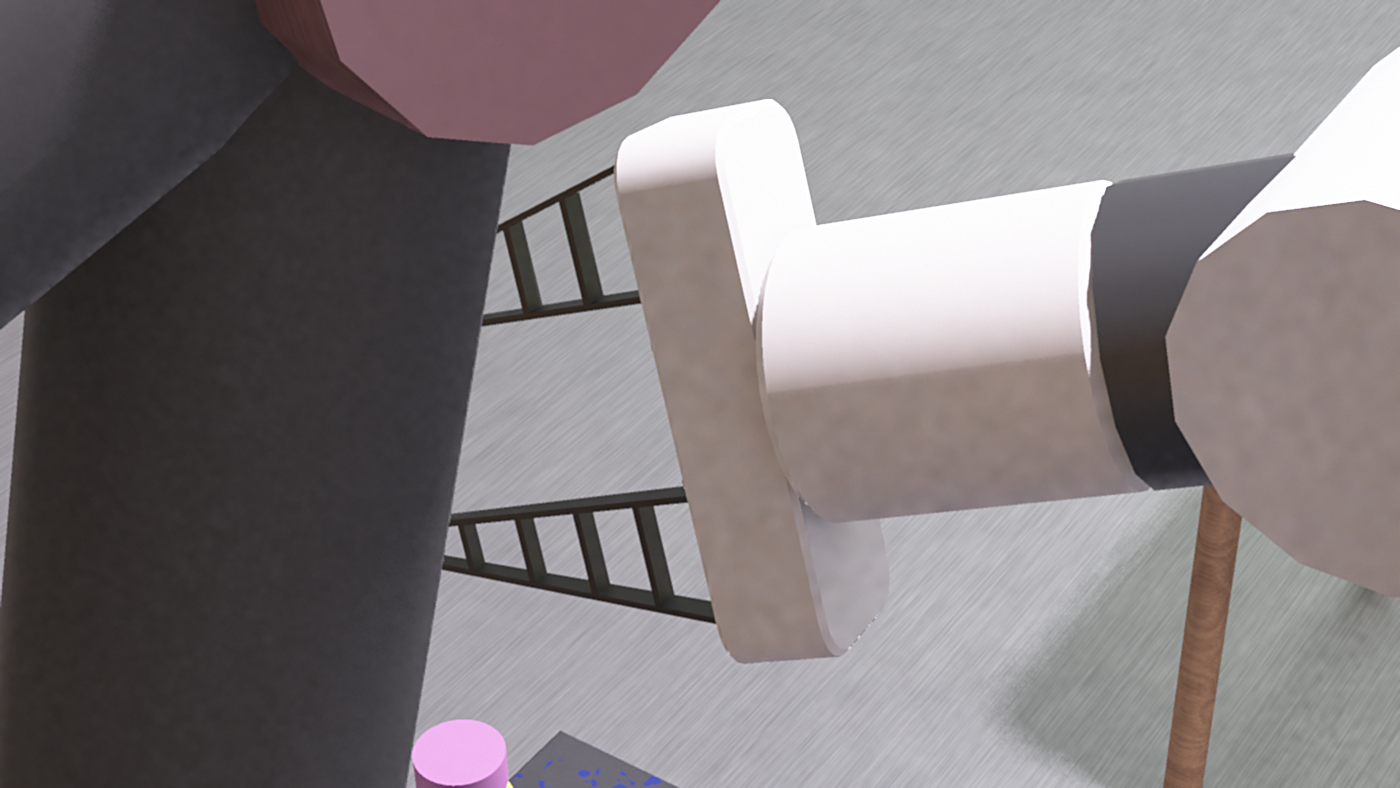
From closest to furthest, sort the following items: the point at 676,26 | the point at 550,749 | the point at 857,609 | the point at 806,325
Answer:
1. the point at 676,26
2. the point at 806,325
3. the point at 857,609
4. the point at 550,749

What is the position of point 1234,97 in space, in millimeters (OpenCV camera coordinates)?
(601, -333, 2657)

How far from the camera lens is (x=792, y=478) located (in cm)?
53.6

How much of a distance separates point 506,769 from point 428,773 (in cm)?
2.6

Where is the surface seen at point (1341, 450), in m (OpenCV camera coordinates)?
(0.129, 0.011, 0.476)

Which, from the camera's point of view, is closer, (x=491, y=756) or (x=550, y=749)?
(x=491, y=756)

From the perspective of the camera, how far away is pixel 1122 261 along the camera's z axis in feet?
1.63

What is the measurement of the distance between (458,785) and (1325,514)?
1.138 ft

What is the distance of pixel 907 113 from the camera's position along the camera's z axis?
2.64 metres

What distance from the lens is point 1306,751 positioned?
1.81m

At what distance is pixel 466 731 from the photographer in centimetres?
76.8

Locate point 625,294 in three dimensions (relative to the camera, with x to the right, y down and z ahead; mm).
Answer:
(-18, -24, 575)

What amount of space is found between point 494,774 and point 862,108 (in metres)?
1.96

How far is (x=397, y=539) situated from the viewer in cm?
36.9

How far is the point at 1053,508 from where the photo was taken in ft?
6.75

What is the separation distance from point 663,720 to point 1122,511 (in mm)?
470

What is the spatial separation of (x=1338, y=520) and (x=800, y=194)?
6.08 inches

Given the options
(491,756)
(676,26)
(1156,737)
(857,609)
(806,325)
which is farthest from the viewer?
(1156,737)

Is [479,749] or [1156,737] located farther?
[1156,737]

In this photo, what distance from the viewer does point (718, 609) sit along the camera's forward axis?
1.839ft

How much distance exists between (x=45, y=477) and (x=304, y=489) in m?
0.04

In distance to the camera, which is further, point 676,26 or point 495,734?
point 495,734

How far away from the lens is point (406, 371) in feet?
1.17
